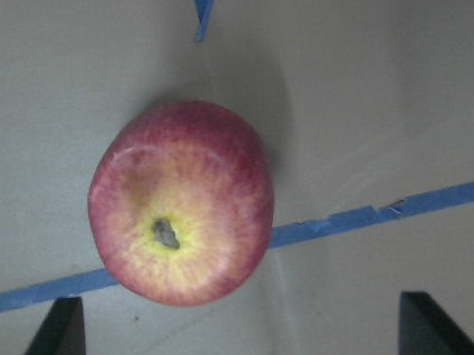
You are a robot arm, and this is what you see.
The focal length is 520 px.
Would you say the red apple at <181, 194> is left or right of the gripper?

Going by the photo, left.

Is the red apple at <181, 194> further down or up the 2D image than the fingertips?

In the 2D image, the red apple at <181, 194> appears further up.

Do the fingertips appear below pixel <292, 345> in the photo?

No.

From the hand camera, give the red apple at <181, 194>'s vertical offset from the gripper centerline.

Nudge it 1.1 in up.

